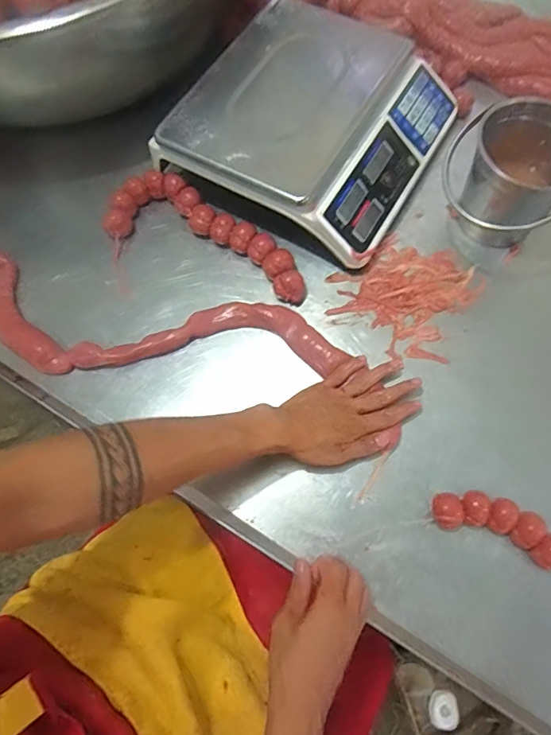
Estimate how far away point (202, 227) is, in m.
0.61
